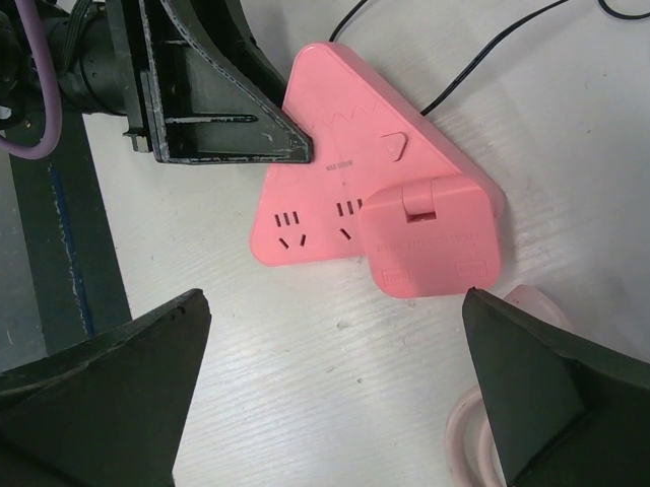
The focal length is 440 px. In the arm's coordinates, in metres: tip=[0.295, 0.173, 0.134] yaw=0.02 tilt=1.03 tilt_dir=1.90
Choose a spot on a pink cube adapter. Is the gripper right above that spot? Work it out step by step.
Pink cube adapter: at (392, 200)
Going straight down, the gripper lands at: (411, 292)
Gap right in the picture ≈ -0.004 m
Gap up in the picture ≈ 0.045 m
Picture right, in the arm's axes = (cos(yaw), sin(yaw)) = (cos(0.02), sin(0.02)) = (1.000, 0.020)
Picture up, in the arm's axes = (-sin(yaw), cos(yaw)) = (-0.020, 1.000)
Move = gap right × picture right + gap up × picture up = -0.004 × (1.000, 0.020) + 0.045 × (-0.020, 1.000) = (-0.005, 0.045) m
Goal = tip + move = (0.295, 0.173) + (-0.005, 0.045) = (0.290, 0.218) m
Length of the move = √((-0.005)² + 0.045²) = 0.045 m
Lined up (within 0.02 m)? 0.045 ≥ 0.02, so no
